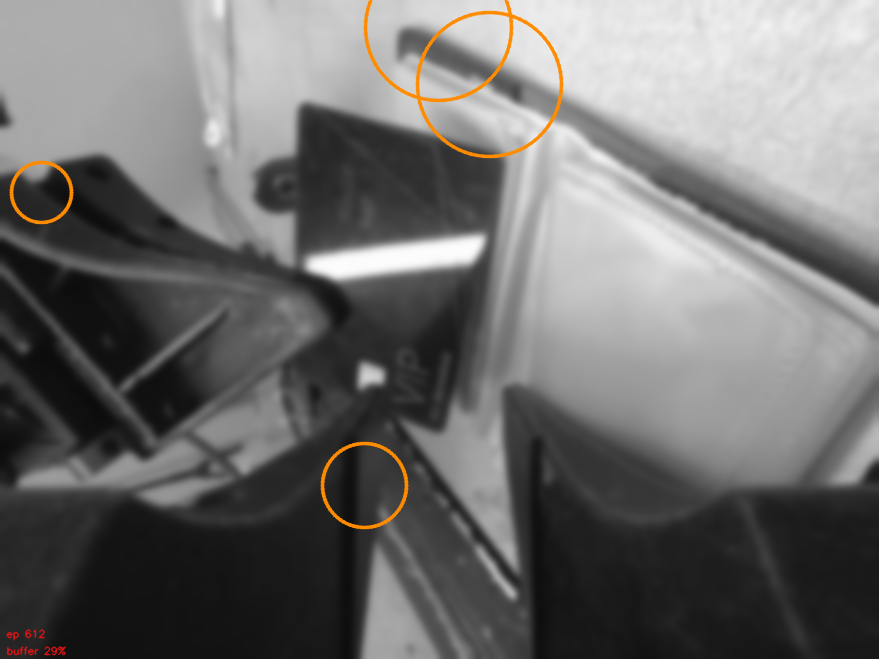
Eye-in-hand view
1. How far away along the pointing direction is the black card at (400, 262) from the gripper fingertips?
2.5 cm.
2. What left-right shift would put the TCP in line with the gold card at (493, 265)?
Right: 1.2 cm.
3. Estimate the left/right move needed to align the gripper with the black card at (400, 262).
Left: 1.2 cm.
